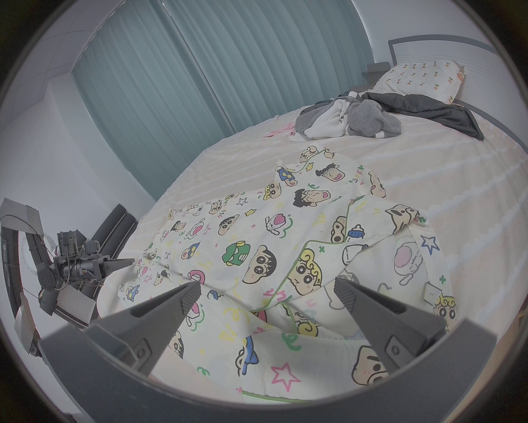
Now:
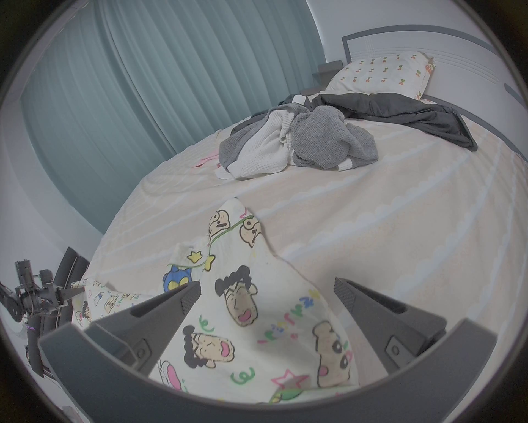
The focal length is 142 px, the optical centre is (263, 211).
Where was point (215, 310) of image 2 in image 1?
[310, 182]
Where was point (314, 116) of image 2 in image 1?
[362, 105]
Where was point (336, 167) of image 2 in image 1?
[374, 136]
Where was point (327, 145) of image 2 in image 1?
[369, 121]
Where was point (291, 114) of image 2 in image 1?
[348, 102]
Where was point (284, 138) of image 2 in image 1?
[342, 117]
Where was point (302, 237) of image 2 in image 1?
[354, 158]
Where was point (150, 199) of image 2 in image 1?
[226, 157]
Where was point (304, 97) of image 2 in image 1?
[355, 93]
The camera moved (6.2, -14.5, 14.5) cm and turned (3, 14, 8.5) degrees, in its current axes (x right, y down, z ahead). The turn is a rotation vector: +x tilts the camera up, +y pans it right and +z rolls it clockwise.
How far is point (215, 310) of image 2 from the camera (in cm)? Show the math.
Match in image 1: (310, 182)
Lens distortion: too large to triangulate
Estimated depth ≈ 12.1 cm
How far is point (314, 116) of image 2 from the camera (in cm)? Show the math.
Match in image 1: (362, 105)
Lens distortion: too large to triangulate
Estimated depth ≈ 20.1 cm
